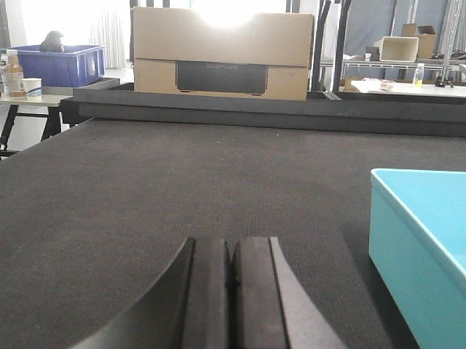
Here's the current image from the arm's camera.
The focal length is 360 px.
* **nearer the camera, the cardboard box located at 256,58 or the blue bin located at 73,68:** cardboard box
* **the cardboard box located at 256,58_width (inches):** 7
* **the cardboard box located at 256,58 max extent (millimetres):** 455
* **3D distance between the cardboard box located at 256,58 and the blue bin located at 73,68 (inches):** 37
